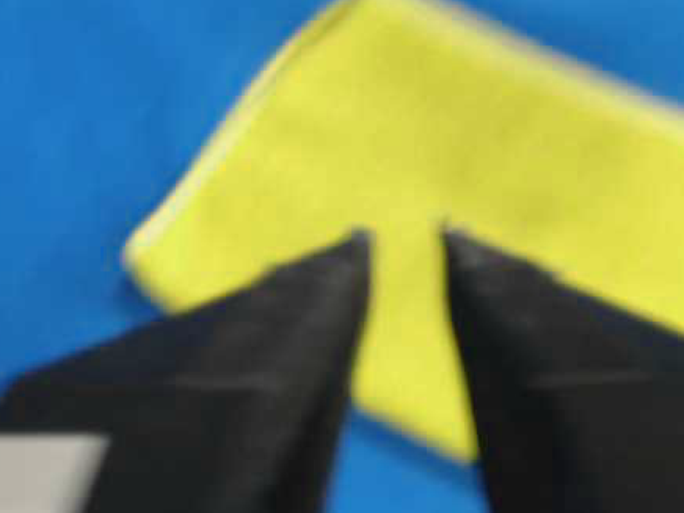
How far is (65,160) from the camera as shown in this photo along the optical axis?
0.329m

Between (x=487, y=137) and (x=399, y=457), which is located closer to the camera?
(x=399, y=457)

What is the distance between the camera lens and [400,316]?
309 mm

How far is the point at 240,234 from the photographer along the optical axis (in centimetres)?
32.1

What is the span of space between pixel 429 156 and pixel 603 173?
0.197 ft

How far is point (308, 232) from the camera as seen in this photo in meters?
0.323

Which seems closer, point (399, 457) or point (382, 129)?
point (399, 457)

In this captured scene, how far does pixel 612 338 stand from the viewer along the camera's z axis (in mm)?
95

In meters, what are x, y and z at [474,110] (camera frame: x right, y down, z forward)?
(0.047, -0.052, 0.350)

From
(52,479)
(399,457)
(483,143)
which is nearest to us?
(52,479)

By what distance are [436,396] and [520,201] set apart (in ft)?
0.248

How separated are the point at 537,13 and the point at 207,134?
13.6cm

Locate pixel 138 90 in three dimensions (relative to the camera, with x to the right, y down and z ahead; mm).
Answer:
(-70, -57, 346)

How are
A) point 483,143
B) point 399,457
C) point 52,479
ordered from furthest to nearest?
point 483,143 → point 399,457 → point 52,479

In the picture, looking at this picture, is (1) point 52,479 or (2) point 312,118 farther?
(2) point 312,118

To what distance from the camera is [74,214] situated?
320 mm

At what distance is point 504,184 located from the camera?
335mm

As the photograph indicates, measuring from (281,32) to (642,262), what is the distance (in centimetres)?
15.3

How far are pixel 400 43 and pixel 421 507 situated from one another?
0.170 metres

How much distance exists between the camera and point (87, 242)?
12.42 inches

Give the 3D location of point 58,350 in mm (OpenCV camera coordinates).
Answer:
(-83, 28, 297)

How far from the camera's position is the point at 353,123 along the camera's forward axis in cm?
34.6

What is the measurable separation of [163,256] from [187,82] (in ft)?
0.230
